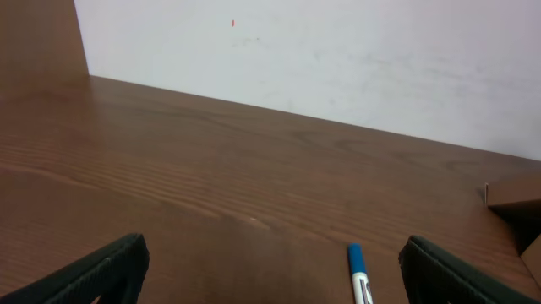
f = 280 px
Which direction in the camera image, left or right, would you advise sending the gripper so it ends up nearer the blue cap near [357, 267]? right
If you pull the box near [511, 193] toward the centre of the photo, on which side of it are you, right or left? left
